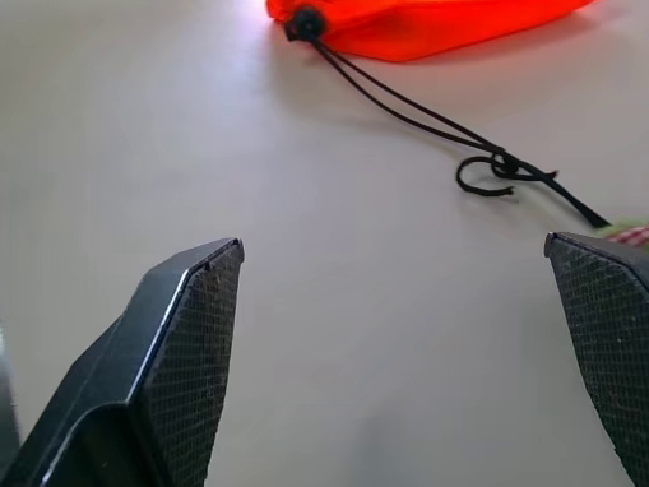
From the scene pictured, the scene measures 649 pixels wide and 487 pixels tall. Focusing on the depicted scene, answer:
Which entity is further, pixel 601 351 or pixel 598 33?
pixel 598 33

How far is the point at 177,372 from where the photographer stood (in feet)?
0.22

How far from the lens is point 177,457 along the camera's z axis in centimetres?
6.6

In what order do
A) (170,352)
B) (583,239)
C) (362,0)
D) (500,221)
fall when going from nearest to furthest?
(170,352) → (583,239) → (500,221) → (362,0)

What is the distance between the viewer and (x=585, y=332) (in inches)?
3.42

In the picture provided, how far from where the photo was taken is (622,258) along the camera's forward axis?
2.98 inches

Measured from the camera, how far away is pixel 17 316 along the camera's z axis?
17.3 centimetres

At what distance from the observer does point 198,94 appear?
256 mm

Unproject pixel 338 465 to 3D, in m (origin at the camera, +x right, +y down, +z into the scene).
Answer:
(0.004, 0.054, 0.123)

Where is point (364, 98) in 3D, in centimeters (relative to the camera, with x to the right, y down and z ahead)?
(2.0, -7.1, 24.6)

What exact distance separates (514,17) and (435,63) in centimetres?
5.1

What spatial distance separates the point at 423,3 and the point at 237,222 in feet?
0.50

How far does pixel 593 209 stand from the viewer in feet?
0.61

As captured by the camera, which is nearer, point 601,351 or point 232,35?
point 601,351

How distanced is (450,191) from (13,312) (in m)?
0.16

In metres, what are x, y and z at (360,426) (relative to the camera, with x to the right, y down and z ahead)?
(0.009, 0.047, 0.131)

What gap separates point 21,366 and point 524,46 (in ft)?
0.90

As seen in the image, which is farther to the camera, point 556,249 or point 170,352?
point 556,249

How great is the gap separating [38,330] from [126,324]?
122 mm

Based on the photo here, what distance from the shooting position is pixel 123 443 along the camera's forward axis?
0.06 m

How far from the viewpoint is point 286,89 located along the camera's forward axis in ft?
0.84

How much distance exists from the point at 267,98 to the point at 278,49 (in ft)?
0.17

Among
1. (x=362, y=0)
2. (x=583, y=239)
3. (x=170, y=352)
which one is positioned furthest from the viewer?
(x=362, y=0)
